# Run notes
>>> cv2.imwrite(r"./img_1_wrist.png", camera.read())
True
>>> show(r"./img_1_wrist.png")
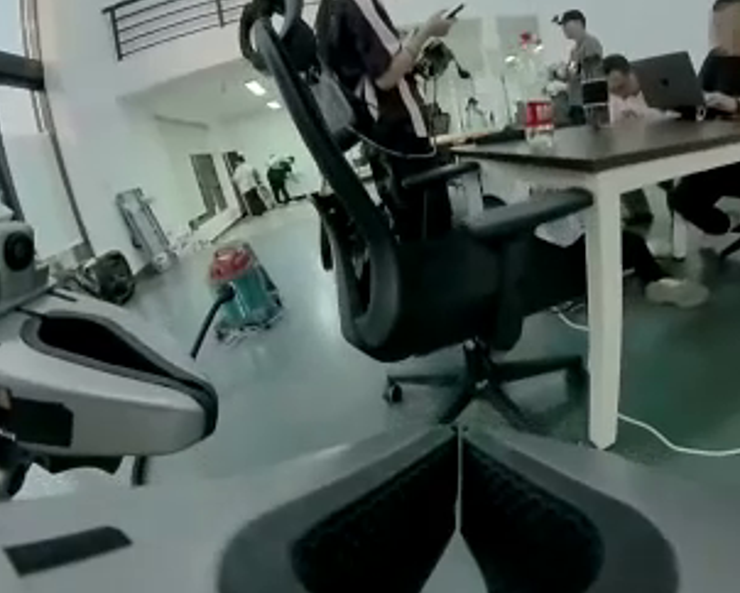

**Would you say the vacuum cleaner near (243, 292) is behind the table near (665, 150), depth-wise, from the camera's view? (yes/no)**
Yes

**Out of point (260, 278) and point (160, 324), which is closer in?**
Point (260, 278)

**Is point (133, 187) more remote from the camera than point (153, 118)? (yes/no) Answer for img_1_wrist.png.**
No

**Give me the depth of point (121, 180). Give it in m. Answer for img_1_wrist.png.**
Approx. 4.46 metres

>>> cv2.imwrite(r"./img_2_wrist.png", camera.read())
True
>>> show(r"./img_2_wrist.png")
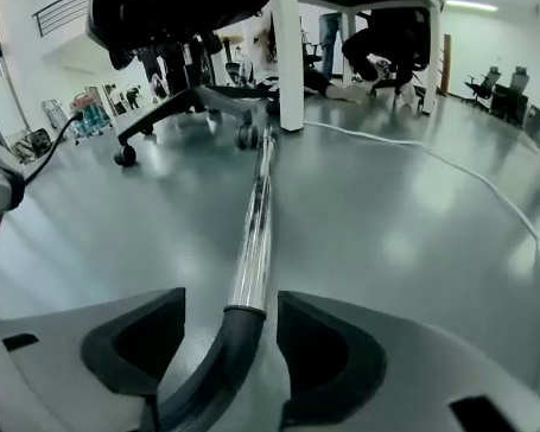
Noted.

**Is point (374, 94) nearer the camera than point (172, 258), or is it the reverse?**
Point (172, 258)

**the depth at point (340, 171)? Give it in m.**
Approx. 0.37 metres

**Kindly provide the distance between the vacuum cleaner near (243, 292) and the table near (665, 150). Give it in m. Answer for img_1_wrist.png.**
Approx. 2.10 metres

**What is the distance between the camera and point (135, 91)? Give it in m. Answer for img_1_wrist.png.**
Approx. 4.42 metres

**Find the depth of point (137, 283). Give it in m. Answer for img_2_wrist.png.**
Approx. 0.18 metres

